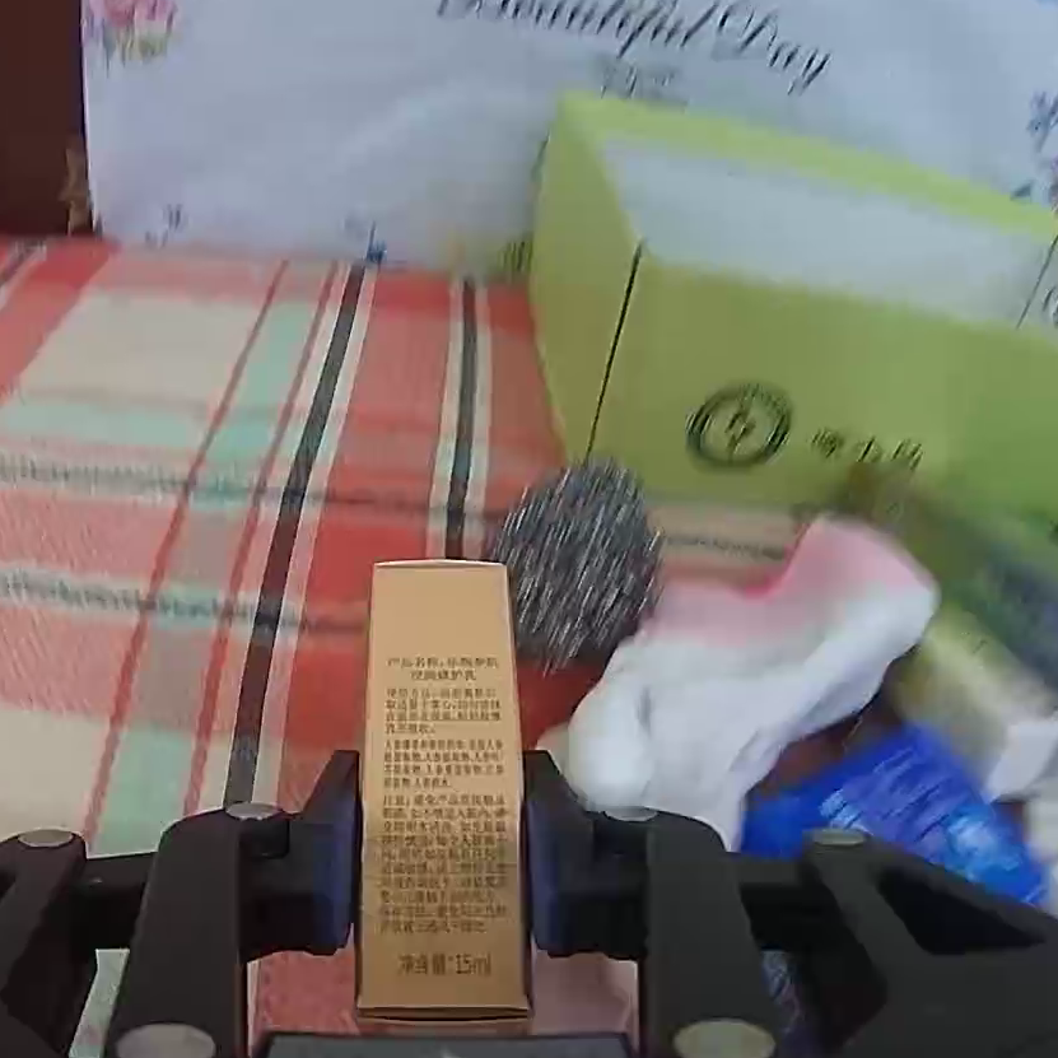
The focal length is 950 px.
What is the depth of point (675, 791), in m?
0.176
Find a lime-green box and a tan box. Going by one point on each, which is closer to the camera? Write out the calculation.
Lime-green box: at (756, 310), depth: about 26.5 cm
Tan box: at (444, 918), depth: about 11.3 cm
Depths: 11.3 < 26.5
Answer: tan box
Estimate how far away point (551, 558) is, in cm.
24.0
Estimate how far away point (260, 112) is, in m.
0.385
